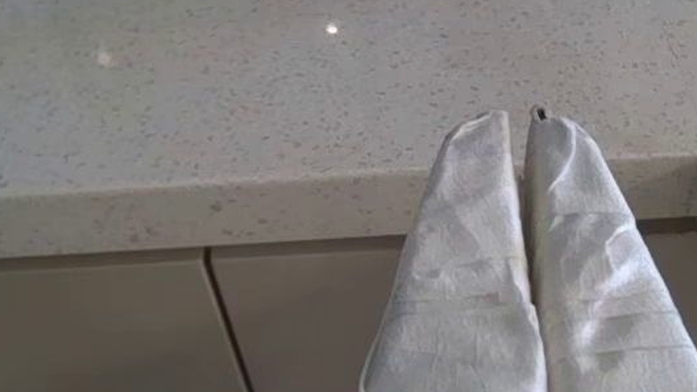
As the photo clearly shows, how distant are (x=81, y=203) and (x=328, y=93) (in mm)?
111

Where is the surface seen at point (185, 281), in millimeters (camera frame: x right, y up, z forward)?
(-70, -37, 376)

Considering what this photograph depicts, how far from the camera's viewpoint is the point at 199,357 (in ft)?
1.37

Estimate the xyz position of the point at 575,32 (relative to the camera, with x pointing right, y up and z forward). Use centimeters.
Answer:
(10.5, 7.5, 38.2)

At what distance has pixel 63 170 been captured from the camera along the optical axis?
1.169 ft

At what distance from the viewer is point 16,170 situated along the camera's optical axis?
0.36 meters

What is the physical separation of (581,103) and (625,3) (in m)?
0.08

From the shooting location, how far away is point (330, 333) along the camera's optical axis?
0.40 m

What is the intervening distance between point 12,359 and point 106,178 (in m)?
0.12

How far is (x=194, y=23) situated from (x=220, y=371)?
0.559ft

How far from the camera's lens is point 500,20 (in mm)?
394

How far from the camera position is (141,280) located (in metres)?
0.38

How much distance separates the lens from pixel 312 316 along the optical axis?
39.3cm

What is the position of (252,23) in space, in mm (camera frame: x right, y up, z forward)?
(-45, 83, 413)

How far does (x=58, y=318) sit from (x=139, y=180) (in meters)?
0.09

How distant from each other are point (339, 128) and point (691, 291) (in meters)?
0.17

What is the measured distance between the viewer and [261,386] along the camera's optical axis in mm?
436

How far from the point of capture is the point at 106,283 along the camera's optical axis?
0.38 m
